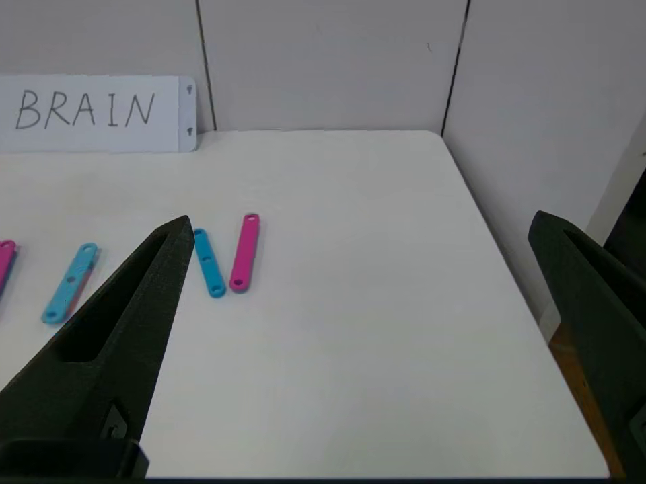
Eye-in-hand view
Looking through the camera, pixel (482,150) is about 0.63 metres away.
In camera coordinates, pixel (452,130) has a depth of 0.73 metres.
The straight-line distance between pixel (439,70) and pixel (593,339) is 0.69 metres.
Checking pixel (478,231) against pixel (117,362), the farther from the camera turns out to be pixel (478,231).
In the comparison between pixel (340,154) and pixel (593,339), the closer to the camera is pixel (593,339).
The distance from the camera to pixel (439,70) is 0.71 metres.
